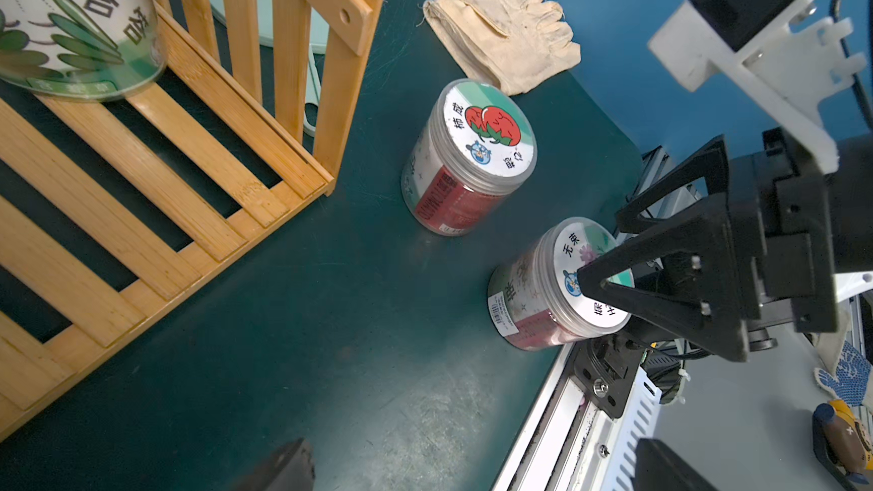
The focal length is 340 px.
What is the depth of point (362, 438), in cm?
21.7
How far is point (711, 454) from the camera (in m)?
0.37
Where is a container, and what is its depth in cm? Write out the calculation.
Location: (470, 162)
Opposite edges: (419, 137), (518, 186)
Apparent size = sqrt((518 - 419)^2 + (186 - 137)^2) = 110 px
Actual size ≈ 7.7 cm
Depth = focal length * actual size / apparent size = 340 * 7.7 / 110 = 23.8 cm
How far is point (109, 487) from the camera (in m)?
0.16
